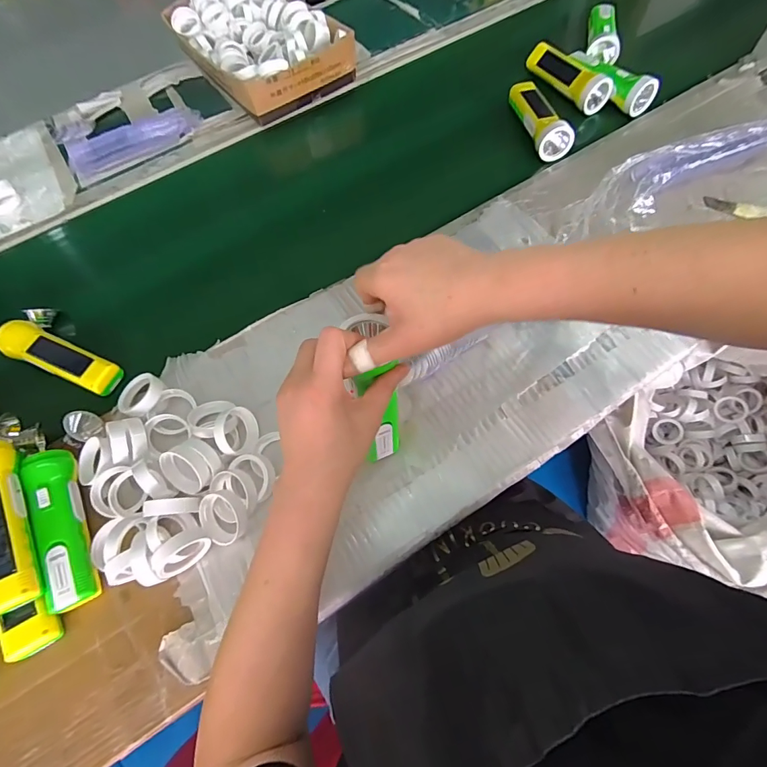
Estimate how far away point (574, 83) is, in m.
0.645
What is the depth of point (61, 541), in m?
0.416
